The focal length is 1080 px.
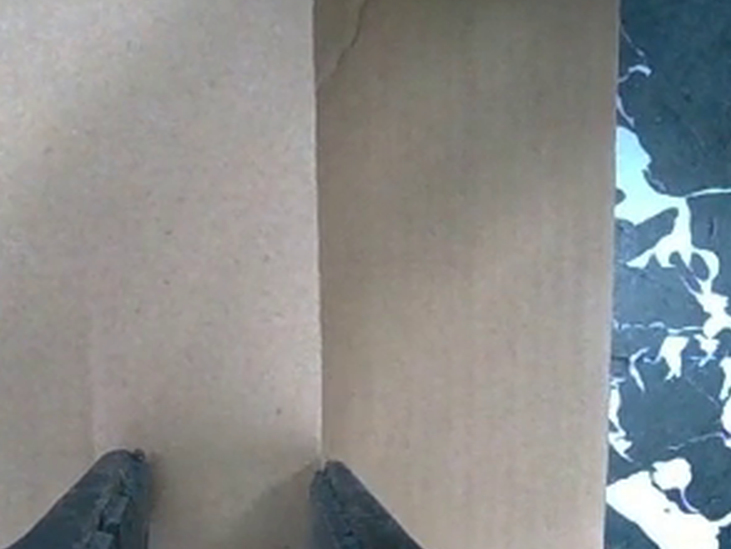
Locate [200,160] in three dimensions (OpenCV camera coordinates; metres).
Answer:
(-0.022, -0.015, 0.144)

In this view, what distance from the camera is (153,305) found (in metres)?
0.145

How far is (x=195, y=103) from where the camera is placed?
0.143 m

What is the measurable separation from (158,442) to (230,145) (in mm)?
42

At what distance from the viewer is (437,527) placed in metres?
0.205

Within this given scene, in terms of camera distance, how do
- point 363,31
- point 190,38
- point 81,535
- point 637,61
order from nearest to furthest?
1. point 81,535
2. point 190,38
3. point 363,31
4. point 637,61

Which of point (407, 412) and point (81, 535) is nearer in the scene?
point (81, 535)

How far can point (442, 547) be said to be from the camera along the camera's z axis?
0.205 meters

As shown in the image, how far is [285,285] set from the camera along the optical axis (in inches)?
5.86

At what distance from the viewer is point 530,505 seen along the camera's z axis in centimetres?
20.7

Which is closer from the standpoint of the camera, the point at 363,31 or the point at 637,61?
the point at 363,31

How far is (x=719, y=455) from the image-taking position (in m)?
0.230

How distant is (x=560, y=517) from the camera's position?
0.208 m

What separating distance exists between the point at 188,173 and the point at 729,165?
0.406 ft

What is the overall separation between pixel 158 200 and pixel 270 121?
0.018 m

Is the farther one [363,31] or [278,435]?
[363,31]

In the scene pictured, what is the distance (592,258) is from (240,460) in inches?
3.31

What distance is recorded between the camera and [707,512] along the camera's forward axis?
23.1 centimetres

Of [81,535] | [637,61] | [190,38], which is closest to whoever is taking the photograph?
[81,535]

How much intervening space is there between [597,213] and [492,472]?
0.169ft

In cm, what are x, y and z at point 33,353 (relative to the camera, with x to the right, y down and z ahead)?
(-4.5, 1.1, 14.2)

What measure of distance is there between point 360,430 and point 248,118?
0.077 meters

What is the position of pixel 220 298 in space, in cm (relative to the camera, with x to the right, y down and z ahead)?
(-2.0, 0.3, 14.7)
